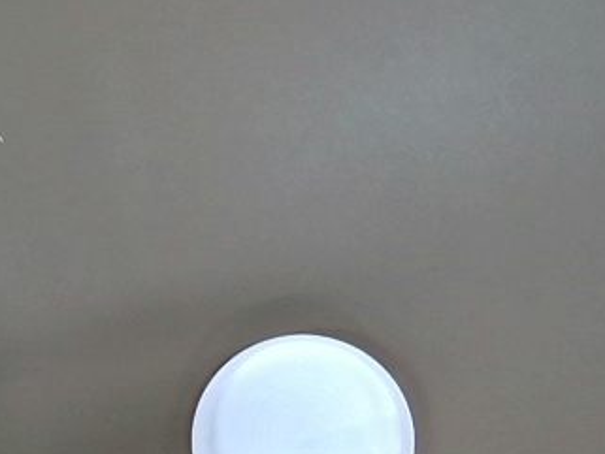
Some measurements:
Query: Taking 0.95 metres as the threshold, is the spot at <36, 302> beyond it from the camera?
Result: nope
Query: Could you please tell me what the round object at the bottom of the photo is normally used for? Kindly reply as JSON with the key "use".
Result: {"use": "holding or serving food"}
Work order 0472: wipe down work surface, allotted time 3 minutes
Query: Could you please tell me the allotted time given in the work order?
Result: 3 minutes
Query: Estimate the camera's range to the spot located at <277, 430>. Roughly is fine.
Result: roughly 0.60 metres
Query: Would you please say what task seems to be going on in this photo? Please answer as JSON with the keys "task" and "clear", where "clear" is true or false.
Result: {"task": "no task is plainly under way", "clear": false}
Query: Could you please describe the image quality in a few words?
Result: Dim, slightly soft and grainy
